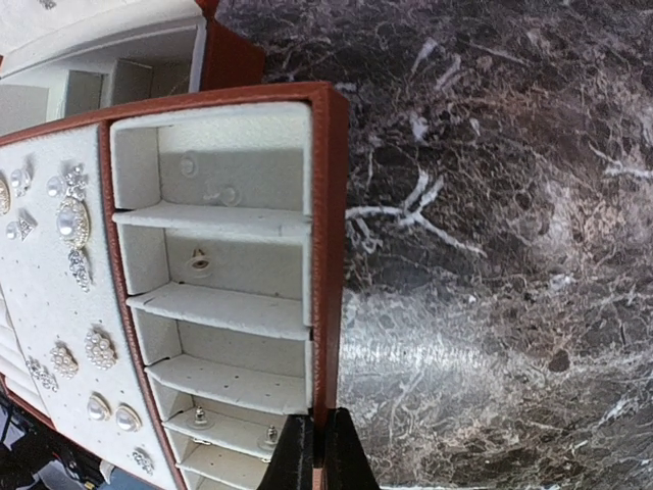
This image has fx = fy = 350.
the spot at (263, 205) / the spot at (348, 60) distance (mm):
134
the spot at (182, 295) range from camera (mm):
92
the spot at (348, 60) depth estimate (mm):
175
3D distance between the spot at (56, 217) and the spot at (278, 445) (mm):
90
